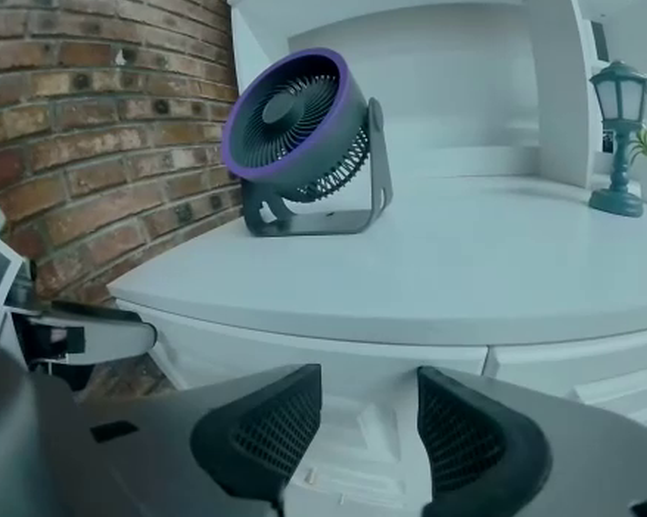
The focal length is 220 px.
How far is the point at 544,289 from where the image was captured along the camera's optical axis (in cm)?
7.5

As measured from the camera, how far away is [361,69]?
557 millimetres

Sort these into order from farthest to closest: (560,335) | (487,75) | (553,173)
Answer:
1. (487,75)
2. (553,173)
3. (560,335)

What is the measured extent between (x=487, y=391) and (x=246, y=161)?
25.4cm

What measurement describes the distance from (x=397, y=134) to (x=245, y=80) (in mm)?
441

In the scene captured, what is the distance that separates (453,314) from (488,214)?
127mm

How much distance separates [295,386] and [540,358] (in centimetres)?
10.6

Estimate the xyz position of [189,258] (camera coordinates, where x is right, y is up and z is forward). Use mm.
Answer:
(-157, 0, 252)

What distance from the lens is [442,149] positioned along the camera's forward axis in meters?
0.502

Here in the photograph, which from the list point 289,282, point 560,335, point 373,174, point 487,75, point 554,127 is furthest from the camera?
point 487,75

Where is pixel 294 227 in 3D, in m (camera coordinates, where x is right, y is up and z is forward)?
(-0.034, 0.035, 0.258)

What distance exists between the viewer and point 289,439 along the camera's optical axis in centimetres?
7.5

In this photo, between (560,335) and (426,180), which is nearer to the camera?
(560,335)

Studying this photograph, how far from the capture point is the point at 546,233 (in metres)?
0.123

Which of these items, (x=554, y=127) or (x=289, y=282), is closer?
(x=289, y=282)

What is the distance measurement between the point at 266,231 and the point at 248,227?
2.4 cm

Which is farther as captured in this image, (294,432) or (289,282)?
(289,282)

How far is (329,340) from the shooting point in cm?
10.7

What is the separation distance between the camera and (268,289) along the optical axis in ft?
0.460

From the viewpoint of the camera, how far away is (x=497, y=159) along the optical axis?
444 millimetres

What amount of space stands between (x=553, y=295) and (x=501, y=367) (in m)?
0.043

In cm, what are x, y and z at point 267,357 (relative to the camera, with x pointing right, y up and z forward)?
(-3.4, -5.7, 12.5)

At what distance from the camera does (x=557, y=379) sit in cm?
6.5
